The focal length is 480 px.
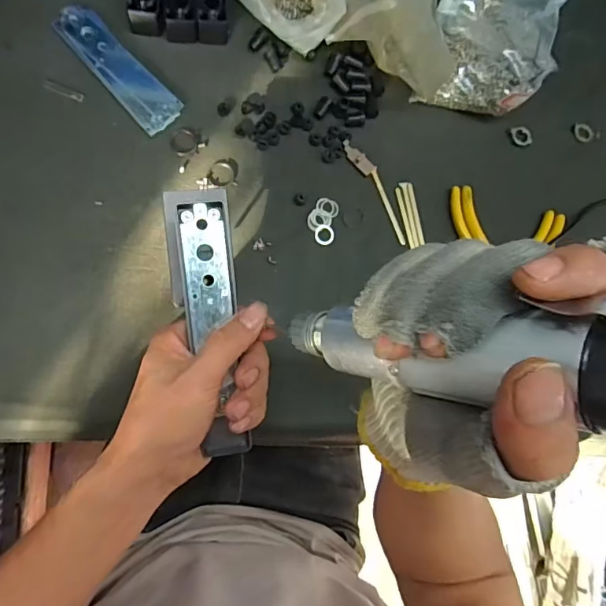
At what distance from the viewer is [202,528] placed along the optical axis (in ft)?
1.62

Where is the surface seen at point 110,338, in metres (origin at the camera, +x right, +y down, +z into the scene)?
(-0.171, 0.031, 0.420)

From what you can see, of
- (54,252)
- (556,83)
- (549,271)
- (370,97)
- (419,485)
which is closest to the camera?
(549,271)

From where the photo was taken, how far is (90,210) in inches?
17.06

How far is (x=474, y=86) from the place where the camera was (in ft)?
1.60

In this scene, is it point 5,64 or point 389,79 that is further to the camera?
point 389,79

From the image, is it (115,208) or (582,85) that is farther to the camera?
(582,85)

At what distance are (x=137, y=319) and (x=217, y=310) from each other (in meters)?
0.14

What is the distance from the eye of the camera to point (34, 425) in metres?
0.40

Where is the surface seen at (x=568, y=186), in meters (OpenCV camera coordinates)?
(0.277, -0.121, 0.527)

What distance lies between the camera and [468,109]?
50.6 centimetres

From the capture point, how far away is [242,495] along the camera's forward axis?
0.51 metres

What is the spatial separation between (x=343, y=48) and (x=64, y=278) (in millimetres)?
350

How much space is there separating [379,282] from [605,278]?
81mm

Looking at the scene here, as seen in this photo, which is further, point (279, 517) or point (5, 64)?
point (279, 517)

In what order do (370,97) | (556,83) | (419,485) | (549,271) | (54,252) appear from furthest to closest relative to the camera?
(556,83) → (370,97) → (54,252) → (419,485) → (549,271)

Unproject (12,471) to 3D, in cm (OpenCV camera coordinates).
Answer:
(-45.0, 26.1, 71.7)

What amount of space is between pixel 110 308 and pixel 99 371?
0.185 ft

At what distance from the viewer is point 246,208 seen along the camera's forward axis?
1.502ft

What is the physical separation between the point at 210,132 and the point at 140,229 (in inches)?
4.55

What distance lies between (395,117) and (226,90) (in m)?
0.17

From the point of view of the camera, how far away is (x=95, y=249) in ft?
1.41

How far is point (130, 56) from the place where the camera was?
0.46 meters
